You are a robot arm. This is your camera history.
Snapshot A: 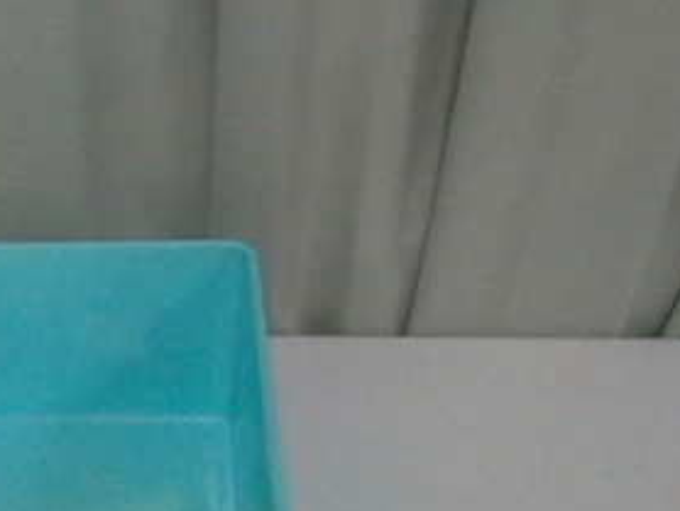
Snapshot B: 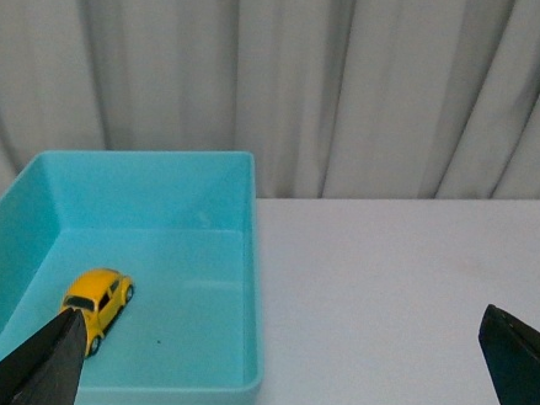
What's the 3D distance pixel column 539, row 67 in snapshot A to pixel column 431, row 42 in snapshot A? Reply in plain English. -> approx 5.2 cm
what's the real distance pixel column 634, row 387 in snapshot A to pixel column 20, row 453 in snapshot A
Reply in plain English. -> Somewhere around 33.4 cm.
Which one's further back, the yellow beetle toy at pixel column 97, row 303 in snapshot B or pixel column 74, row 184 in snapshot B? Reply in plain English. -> Pixel column 74, row 184 in snapshot B is more distant.
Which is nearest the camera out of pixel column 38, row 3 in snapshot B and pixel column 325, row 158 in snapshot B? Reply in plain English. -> Pixel column 38, row 3 in snapshot B sits closer.
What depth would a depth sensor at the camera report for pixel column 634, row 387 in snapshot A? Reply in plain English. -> It's about 56.4 cm away.
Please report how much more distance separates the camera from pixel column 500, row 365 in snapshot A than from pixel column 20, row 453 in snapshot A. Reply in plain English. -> Around 11.0 cm, I think.
